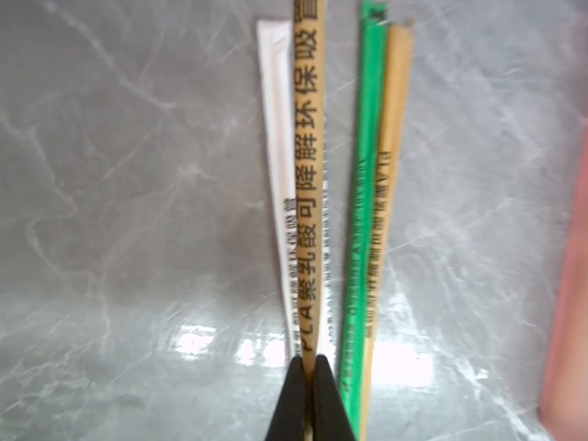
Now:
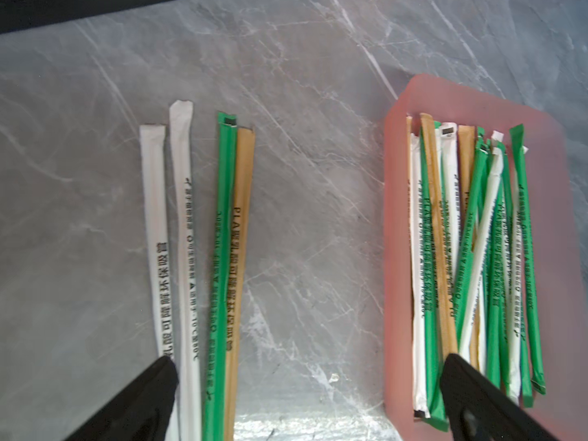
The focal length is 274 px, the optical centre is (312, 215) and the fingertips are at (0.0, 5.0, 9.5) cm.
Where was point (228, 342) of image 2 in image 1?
[368, 328]
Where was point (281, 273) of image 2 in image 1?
[432, 243]
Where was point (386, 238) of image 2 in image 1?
[580, 204]
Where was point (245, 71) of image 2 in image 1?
out of view
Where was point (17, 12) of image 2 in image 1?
out of view
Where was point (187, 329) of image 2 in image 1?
[321, 310]
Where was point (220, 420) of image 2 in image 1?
[356, 413]
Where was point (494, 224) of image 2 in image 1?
out of view
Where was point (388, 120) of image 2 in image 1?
out of view
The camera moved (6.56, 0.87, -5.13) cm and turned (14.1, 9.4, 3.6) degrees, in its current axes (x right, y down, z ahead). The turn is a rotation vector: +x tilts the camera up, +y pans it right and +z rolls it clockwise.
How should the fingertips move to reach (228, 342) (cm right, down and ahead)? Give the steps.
Same point in image 1: (368, 328)
Lens distortion: small
With the camera's turn undone = (368, 328) rotated by (-14.1, -9.4, -3.6) degrees = (337, 411)
Disparity in x = 337 - 228 = 109 px
Pixels from centre = 337 - 312 = 25 px
Depth = (focal length * move right - pixels from centre * move ahead) / disparity = (274 * 6.56 - 25 * (-5.13)) / 109 = (1797.44 - (-128.25)) / 109 = 1925.69 / 109 = 17.7 cm
Right of the camera ≈ -5.4 cm
Down from the camera ≈ 7.7 cm
From the fingertips = (right, down, depth) - fingertips = (-5.4, 7.7, 17.7) - (0.0, 5.0, 9.5) = (-5.4, 2.7, 8.2) cm
Would closing now pinch that exact spot? no
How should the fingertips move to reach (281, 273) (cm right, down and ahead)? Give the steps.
Same point in image 1: (432, 243)
Lens distortion: small
With the camera's turn undone = (432, 243) rotated by (-14.1, -9.4, -3.6) degrees = (390, 304)
Disparity in x = 390 - 281 = 109 px
Pixels from centre = 390 - 312 = 78 px
Depth = (focal length * move right - pixels from centre * move ahead) / disparity = (274 * 6.56 - 78 * (-5.13)) / 109 = (1797.44 - (-400.14)) / 109 = 2197.58 / 109 = 20.2 cm
Right of the camera ≈ -2.3 cm
Down from the camera ≈ 4.0 cm
From the fingertips = (right, down, depth) - fingertips = (-2.3, 4.0, 20.2) - (0.0, 5.0, 9.5) = (-2.3, -1.0, 10.7) cm
Would closing now pinch that exact spot? no
